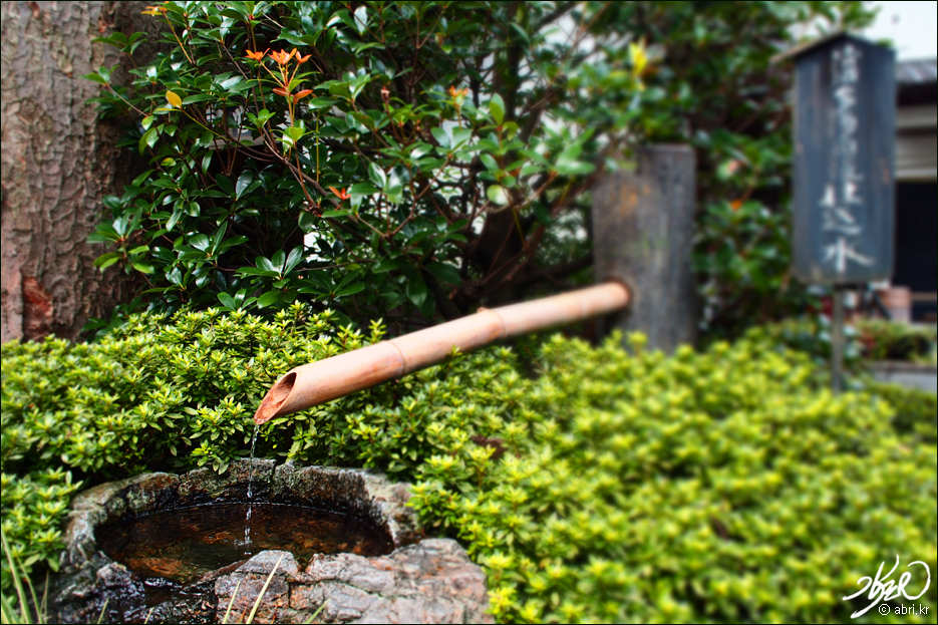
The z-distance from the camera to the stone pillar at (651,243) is 149.3 cm.
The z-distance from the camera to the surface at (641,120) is 144.0 cm.
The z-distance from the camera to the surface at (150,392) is 179.3 cm.
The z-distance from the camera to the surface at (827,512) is 123.4 cm.
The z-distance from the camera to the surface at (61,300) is 210.2 cm.
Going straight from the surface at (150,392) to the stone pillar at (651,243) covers 137.4 cm.
